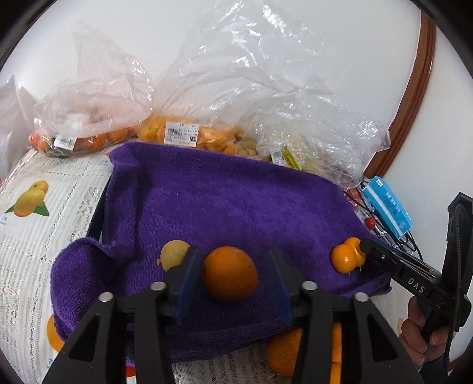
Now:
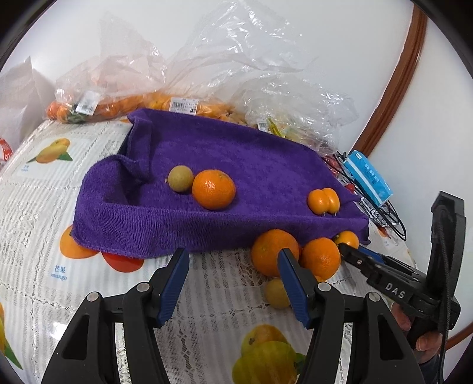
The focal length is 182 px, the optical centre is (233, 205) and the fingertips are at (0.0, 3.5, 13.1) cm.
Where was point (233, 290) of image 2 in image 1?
out of view
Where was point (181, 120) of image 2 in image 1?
[177, 156]
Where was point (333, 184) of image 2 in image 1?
[357, 229]
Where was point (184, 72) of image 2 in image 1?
[178, 93]
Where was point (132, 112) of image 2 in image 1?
[117, 148]
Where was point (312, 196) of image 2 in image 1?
[337, 253]
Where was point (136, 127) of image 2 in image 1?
[114, 179]
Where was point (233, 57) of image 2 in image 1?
[241, 73]
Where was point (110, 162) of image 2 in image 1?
[79, 247]
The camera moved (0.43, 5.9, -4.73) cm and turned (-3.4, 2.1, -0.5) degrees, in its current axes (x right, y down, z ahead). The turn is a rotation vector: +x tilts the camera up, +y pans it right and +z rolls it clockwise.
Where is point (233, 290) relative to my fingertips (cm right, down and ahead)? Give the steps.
In image 1: out of view, so can't triangulate
Depth ≈ 13.3 cm
Right of the camera ≈ 0.0 cm
Down from the camera ≈ 6.7 cm
Offset = (right, down, depth) − fingertips = (0.0, 6.7, 13.3) − (0.0, 3.5, 13.1) = (0.0, 3.2, 0.2) cm
If I closed now, would that point be between the fingertips? no
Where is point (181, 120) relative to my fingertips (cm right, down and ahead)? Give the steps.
In image 1: (177, 156)
Lens distortion: too large to triangulate
Depth ≈ 25.2 cm
Right of the camera ≈ -8.0 cm
Down from the camera ≈ -13.2 cm
Offset = (right, down, depth) − fingertips = (-8.0, -13.2, 25.2) − (0.0, 3.5, 13.1) = (-8.0, -16.7, 12.1) cm
If I closed now, would that point be between the fingertips? no
